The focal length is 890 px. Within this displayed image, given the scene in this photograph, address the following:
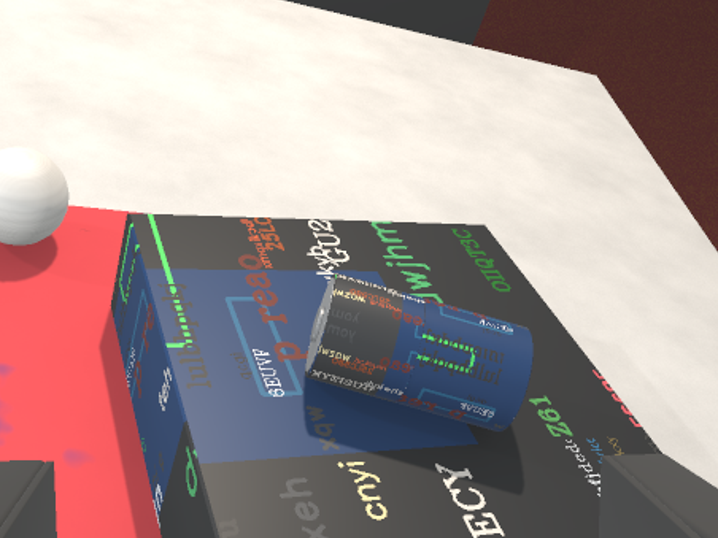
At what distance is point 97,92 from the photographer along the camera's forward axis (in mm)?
474

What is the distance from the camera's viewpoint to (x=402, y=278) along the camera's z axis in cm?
33.4

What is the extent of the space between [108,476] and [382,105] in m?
0.35

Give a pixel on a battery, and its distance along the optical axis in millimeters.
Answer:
[420, 353], 258 millimeters

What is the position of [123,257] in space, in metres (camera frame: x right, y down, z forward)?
(-0.087, -0.004, 0.321)

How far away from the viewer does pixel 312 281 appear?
315 mm

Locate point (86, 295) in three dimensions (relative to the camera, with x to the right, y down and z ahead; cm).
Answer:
(-10.8, 1.1, 34.2)

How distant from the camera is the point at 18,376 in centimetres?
29.8

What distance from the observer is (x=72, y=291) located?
341mm

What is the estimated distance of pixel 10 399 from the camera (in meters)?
0.29

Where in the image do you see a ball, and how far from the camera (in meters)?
[18,195], 0.327 meters

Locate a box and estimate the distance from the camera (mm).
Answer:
(348, 467), 251 mm

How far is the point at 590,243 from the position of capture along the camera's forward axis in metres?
0.50

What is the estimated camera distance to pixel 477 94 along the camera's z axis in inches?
24.74
